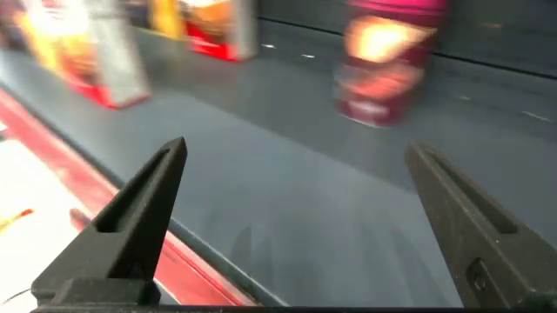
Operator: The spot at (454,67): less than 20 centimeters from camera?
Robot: Nope
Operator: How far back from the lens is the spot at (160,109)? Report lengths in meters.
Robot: Roughly 0.322 meters from the viewpoint.
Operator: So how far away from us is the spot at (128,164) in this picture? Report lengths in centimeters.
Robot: I'd estimate 25.0 centimeters.
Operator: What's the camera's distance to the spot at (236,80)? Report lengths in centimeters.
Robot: It's 37.9 centimeters away.
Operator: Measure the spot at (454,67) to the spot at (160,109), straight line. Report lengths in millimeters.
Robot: Best guess: 323 millimeters.
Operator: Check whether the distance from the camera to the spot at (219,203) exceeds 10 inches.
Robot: Nope
